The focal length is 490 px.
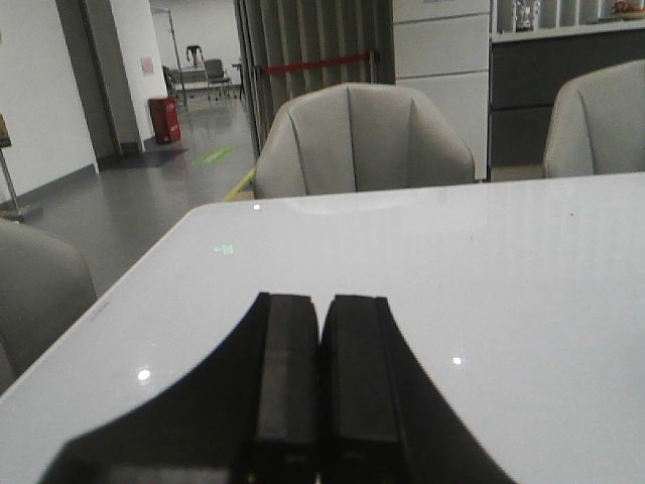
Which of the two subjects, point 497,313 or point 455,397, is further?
point 497,313

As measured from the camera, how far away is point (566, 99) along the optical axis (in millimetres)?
1005

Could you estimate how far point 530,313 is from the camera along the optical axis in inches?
18.95

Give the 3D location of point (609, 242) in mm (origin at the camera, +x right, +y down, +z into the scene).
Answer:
(352, 28, 613)

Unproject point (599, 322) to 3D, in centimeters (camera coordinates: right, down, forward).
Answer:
(25.3, 9.4, 45.7)

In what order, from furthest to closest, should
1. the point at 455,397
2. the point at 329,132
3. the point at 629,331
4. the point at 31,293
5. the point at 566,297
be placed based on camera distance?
the point at 329,132 → the point at 31,293 → the point at 566,297 → the point at 629,331 → the point at 455,397

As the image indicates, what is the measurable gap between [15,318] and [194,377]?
0.712m

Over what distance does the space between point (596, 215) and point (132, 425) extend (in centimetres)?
75.2

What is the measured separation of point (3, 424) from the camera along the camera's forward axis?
1.332 feet

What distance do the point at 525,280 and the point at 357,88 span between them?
2.448 ft

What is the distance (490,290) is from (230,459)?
505 mm

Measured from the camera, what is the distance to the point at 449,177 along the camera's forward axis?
3.493ft

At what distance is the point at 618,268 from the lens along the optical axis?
0.548 metres

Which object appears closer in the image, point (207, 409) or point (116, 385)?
point (207, 409)

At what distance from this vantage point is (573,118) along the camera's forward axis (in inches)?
38.81

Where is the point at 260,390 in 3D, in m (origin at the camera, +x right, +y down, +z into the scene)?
(-0.010, 0.028, 0.080)

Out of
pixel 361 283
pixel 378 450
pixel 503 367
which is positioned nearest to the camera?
pixel 378 450

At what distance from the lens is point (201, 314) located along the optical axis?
545 millimetres

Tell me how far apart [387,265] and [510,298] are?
155 mm

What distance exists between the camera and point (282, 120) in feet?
3.703

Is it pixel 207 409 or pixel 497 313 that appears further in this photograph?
pixel 497 313

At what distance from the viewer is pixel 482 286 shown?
0.540 metres

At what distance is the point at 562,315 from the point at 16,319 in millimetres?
668
